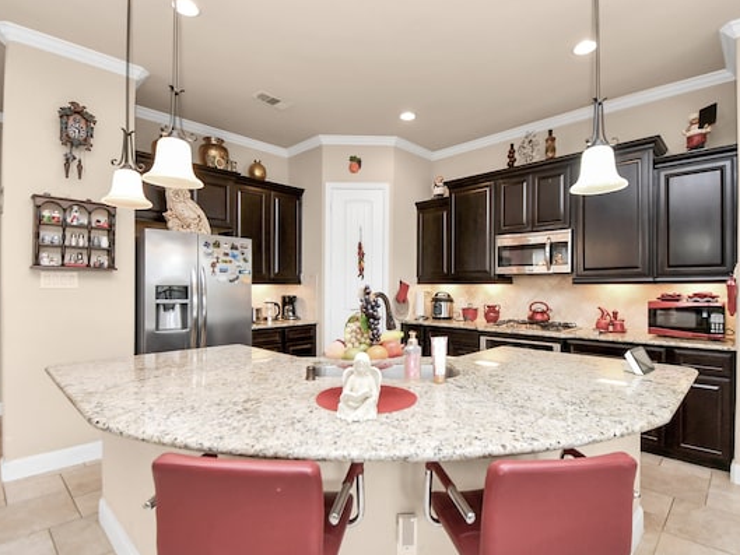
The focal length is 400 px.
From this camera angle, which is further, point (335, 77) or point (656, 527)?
point (335, 77)

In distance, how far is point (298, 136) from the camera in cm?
460

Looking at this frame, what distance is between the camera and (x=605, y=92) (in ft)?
11.3

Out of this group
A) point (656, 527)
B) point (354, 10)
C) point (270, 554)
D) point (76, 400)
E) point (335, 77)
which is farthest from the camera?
point (335, 77)

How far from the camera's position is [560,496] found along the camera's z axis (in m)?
0.90

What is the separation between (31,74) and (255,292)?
266cm

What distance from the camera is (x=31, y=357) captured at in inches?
111

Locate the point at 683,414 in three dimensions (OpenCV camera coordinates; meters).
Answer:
(2.22, 0.97, 2.73)

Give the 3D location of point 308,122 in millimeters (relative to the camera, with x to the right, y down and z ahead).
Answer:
(-631, -1607, 4207)

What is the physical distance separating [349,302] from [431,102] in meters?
2.25

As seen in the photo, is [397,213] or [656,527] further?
[397,213]

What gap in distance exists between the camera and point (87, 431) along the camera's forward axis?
9.89 feet

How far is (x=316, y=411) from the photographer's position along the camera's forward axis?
129 cm

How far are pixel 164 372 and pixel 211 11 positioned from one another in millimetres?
2187

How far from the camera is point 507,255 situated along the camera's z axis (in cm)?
404

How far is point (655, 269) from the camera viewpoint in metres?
3.07

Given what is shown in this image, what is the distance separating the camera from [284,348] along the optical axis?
436 centimetres

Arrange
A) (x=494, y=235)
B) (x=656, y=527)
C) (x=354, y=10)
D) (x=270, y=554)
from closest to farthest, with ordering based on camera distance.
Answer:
(x=270, y=554), (x=656, y=527), (x=354, y=10), (x=494, y=235)

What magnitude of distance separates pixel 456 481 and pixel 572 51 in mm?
2992

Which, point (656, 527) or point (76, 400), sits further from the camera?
point (656, 527)

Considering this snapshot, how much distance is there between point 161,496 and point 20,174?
293 cm

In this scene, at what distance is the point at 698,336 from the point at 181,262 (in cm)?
406

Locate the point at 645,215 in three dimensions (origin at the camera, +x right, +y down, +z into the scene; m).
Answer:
(2.20, -0.49, 3.11)
